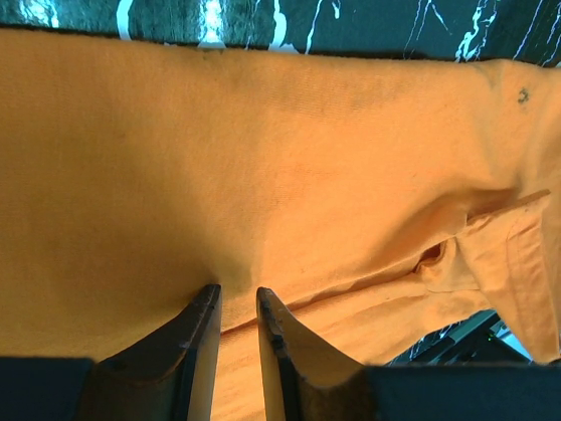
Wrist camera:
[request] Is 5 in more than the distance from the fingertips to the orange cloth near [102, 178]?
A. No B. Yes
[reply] B
